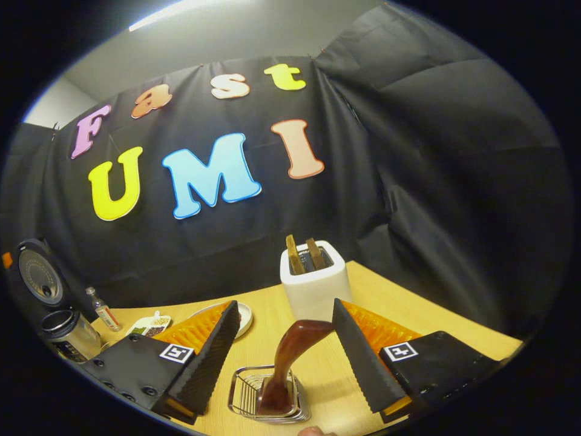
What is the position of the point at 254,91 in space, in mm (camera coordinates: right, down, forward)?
(-171, -706, 742)

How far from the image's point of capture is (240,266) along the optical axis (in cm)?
69.2

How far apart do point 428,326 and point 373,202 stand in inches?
25.13

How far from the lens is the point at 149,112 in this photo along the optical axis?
59.3 centimetres

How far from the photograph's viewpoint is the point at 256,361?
271 mm

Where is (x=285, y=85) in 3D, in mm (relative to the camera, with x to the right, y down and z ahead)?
(-18, -793, 793)

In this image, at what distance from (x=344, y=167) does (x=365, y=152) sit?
13.8cm

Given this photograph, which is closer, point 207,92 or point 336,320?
point 336,320

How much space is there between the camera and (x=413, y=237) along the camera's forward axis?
2.154ft

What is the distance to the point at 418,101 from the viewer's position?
18.60 inches

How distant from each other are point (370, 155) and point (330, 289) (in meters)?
0.729

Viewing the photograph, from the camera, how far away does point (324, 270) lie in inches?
12.46

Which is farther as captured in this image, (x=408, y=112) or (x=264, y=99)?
(x=264, y=99)

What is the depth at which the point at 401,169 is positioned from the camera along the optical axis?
27.01 inches

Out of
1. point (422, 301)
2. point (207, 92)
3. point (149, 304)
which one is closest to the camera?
point (422, 301)

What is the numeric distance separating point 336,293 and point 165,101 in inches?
42.95

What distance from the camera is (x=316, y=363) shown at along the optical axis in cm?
24.2
